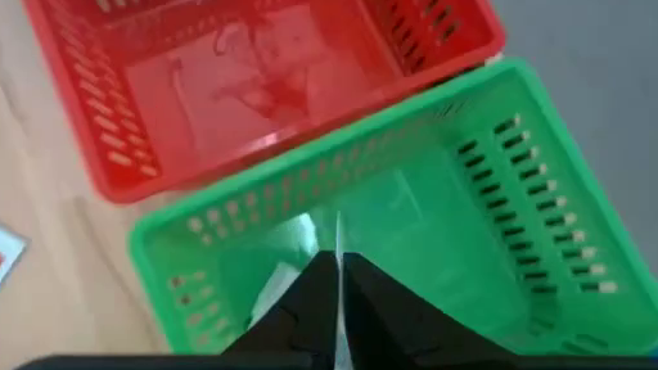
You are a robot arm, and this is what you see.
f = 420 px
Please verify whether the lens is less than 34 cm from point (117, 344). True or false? True.
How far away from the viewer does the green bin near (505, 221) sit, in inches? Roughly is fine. Around 8 in.
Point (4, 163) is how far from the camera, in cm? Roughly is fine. Around 17 cm.
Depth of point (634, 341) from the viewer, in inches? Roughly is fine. Around 6 in.
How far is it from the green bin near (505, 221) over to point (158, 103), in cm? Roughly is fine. Around 17 cm.
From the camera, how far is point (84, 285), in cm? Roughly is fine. Around 17 cm.
